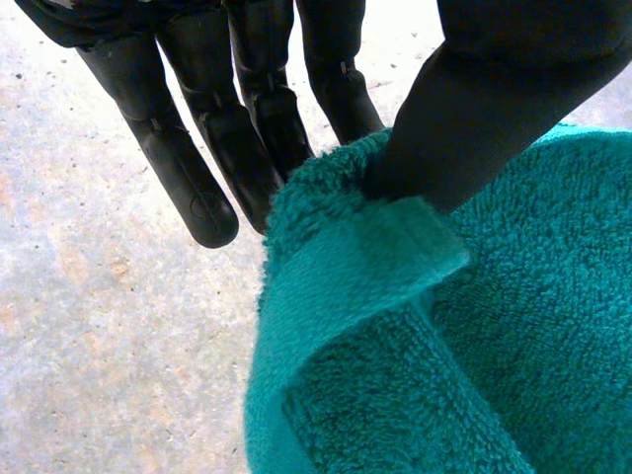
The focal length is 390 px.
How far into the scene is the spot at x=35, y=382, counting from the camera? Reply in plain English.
50.5 cm.
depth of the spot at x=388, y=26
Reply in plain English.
About 82.2 cm.
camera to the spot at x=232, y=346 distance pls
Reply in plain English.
The spot at x=232, y=346 sits about 58.7 cm away.
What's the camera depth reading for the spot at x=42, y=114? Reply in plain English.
It's about 58.1 cm away.
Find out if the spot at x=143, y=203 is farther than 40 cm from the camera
yes
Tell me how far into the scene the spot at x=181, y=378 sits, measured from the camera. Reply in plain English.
Roughly 55.6 cm from the viewpoint.
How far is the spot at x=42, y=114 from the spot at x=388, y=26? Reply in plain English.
Around 67.2 cm, point to point.
